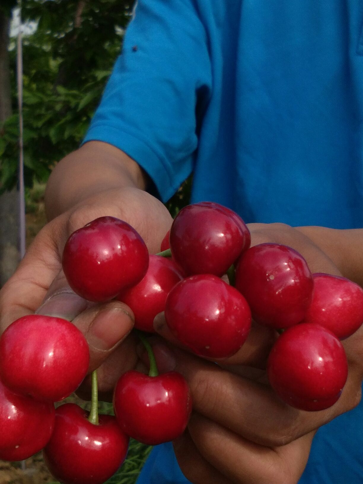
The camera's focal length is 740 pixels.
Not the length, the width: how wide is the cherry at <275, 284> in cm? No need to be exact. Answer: 3 centimetres
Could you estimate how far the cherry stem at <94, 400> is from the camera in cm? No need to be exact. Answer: 24 centimetres
